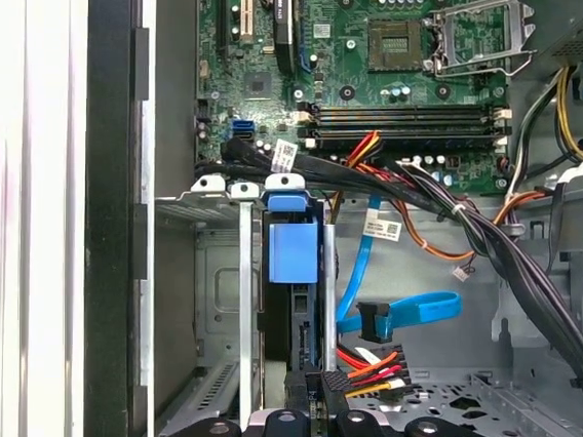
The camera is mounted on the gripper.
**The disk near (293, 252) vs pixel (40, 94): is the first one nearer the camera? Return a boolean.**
true

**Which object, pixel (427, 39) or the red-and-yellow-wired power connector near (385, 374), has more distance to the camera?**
pixel (427, 39)

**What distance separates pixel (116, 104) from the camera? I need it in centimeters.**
16.9 cm

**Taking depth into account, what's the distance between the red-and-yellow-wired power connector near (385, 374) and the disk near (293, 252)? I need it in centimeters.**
7.0 cm

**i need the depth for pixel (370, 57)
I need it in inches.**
12.9 in

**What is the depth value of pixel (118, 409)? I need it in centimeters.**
15.9 cm

